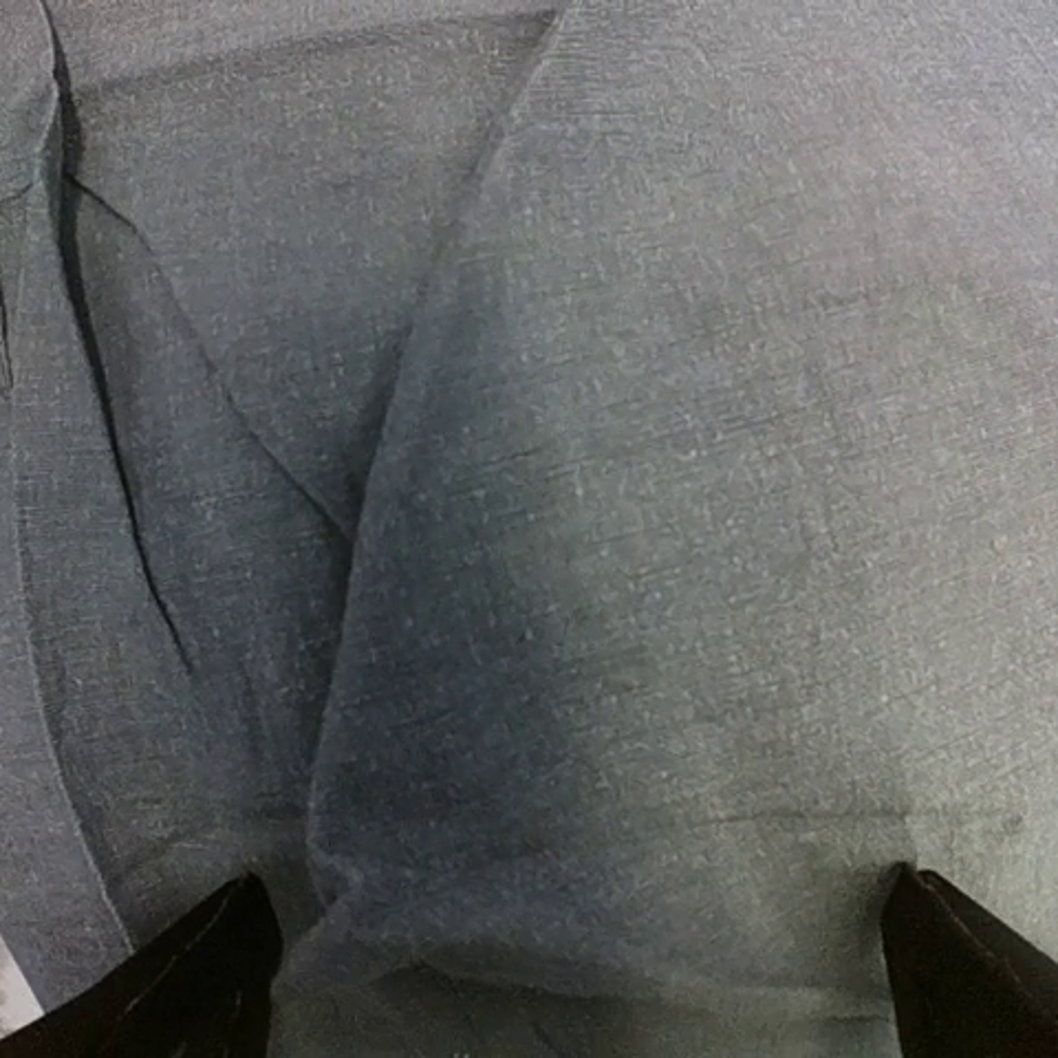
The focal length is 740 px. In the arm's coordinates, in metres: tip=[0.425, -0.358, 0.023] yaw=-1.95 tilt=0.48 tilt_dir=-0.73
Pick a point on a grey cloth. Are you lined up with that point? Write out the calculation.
Grey cloth: at (567, 486)
Spot straight below the gripper: (572, 910)
Gap right in the image ≈ 0.000 m
Gap up in the image ≈ 0.061 m
Image right, in the arm's axes = (cos(yaw), sin(yaw)) = (cos(-1.95), sin(-1.95)) = (-0.370, -0.929)
Image up, in the arm's axes = (-sin(yaw), cos(yaw)) = (0.929, -0.370)
Move = gap right × image right + gap up × image up = 0.000 × (-0.370, -0.929) + 0.061 × (0.929, -0.370) = (0.057, -0.023) m
New position = tip + move = (0.425, -0.358) + (0.057, -0.023) = (0.482, -0.381) m
Length of the move = √(0.057² + (-0.023)²) = 0.061 m
Lined up (within 0.02 m)? 0.061 ≥ 0.02, so no
